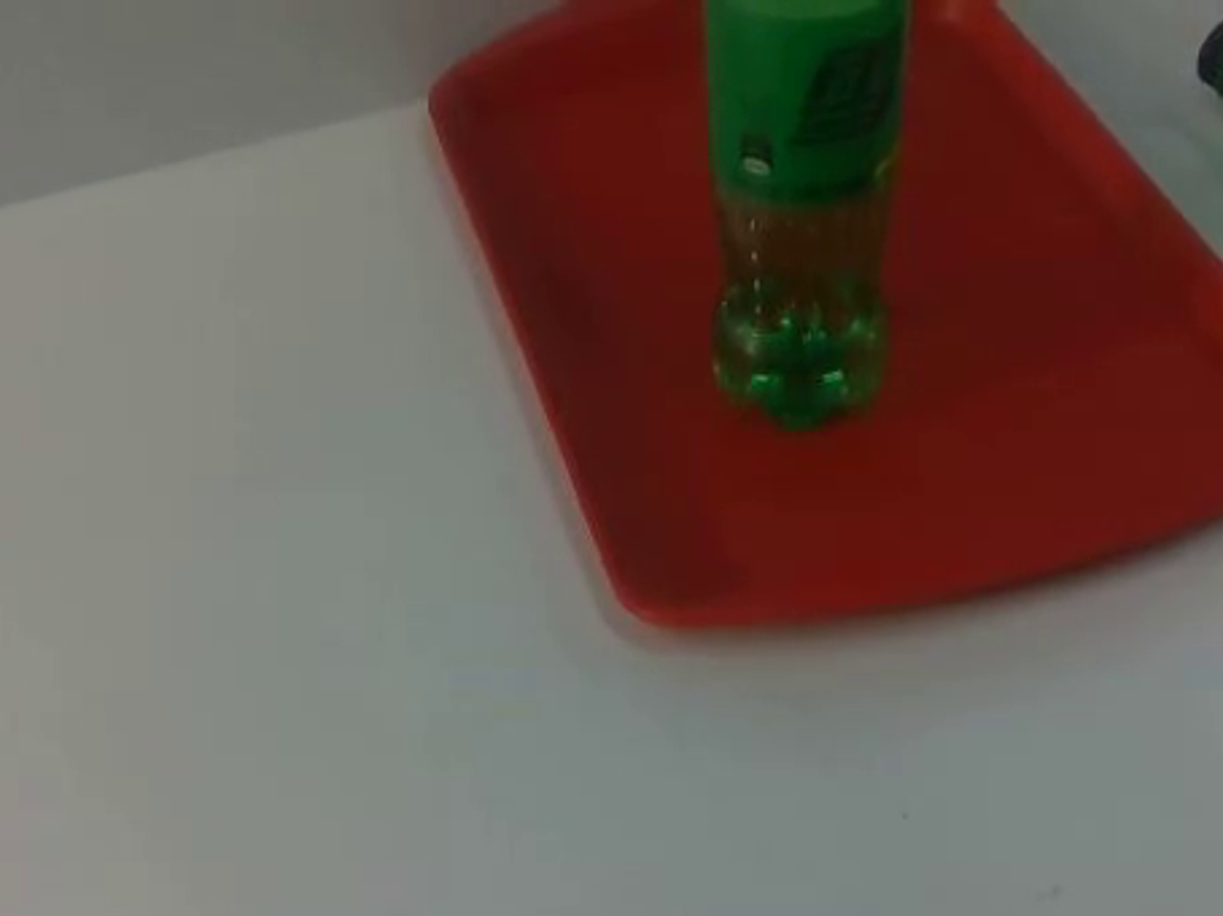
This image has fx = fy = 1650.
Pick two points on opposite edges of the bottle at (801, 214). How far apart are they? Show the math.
Real size ≈ 5.3 cm
Endpoints: (720, 214), (887, 214)
Size in pixels = 887 − 720 = 167 px
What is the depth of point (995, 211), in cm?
66.2
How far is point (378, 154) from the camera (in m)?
0.71
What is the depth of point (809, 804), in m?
0.49
